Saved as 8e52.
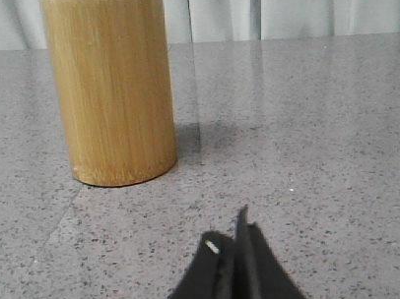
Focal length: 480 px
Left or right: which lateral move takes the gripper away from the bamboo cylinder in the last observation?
Right.
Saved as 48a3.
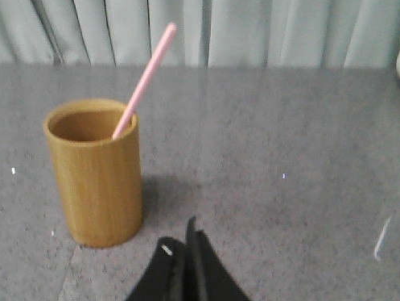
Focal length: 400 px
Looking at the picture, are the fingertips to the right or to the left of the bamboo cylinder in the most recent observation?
Right.
